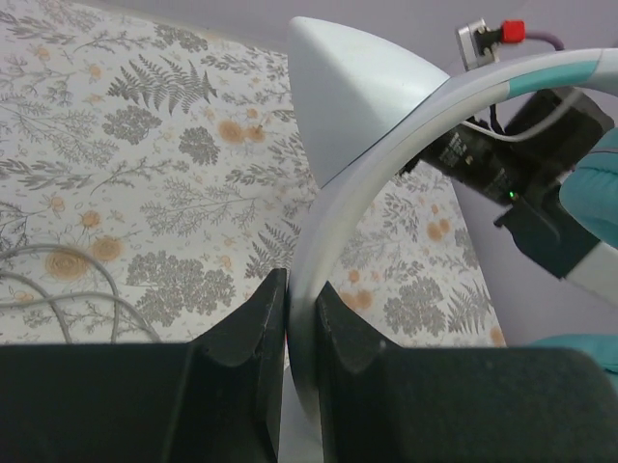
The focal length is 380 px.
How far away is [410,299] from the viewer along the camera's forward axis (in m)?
0.647

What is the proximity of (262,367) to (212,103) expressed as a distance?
56.7cm

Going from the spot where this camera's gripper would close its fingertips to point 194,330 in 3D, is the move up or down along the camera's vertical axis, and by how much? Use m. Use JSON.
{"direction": "down", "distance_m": 0.095}

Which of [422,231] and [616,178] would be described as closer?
[616,178]

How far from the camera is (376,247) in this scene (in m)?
0.647

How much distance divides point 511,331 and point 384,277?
34.4 cm

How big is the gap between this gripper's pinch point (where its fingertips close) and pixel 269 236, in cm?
39.9

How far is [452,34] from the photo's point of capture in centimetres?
78.3

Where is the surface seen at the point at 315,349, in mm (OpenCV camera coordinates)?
(4, 34, 112)

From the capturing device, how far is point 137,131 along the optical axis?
495 mm

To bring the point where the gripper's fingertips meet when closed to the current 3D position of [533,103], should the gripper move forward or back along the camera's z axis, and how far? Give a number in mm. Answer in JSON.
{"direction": "forward", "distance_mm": 178}

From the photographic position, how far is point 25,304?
1.215 ft

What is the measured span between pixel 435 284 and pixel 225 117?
0.465 m

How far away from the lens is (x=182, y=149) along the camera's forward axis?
52.0cm

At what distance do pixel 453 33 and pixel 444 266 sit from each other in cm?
49.4

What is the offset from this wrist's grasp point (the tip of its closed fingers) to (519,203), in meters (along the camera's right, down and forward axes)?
(0.206, -0.048, 0.203)

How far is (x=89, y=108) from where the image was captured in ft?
1.549

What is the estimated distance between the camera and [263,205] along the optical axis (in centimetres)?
55.7

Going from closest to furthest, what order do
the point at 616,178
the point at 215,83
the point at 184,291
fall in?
the point at 616,178
the point at 184,291
the point at 215,83

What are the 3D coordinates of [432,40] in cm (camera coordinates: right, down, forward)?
(27.3, -40.8, 78.5)

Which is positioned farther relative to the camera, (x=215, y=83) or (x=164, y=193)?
(x=215, y=83)

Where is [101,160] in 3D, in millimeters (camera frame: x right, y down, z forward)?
(-244, -91, 459)

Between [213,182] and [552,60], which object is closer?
[552,60]

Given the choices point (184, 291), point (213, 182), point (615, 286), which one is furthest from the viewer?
point (213, 182)

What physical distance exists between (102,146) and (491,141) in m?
0.443

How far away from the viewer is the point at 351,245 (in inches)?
24.41

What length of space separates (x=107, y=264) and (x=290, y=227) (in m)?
0.252
